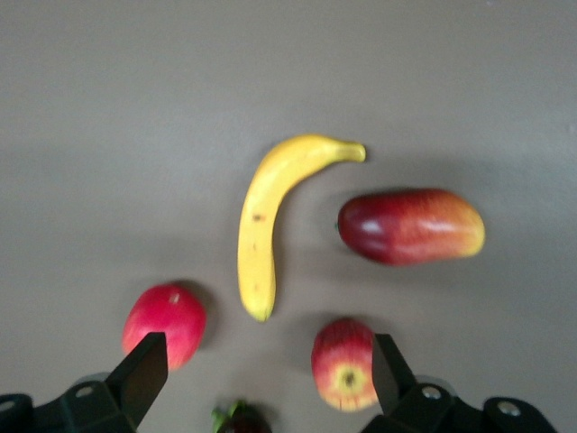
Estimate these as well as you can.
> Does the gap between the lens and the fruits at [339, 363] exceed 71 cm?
no
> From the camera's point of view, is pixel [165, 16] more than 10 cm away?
yes
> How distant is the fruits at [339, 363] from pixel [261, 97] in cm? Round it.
As the crow flies, pixel [261, 97] to the fruits at [339, 363] is 25 cm.
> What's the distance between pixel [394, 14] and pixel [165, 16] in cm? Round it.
The distance separating pixel [394, 14] and pixel [165, 16] is roughly 21 cm.
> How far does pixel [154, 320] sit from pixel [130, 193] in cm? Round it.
The distance from pixel [130, 193] to pixel [154, 320] is 14 cm.
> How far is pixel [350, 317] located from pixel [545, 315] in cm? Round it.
The distance from pixel [350, 317] to pixel [545, 315] is 18 cm.
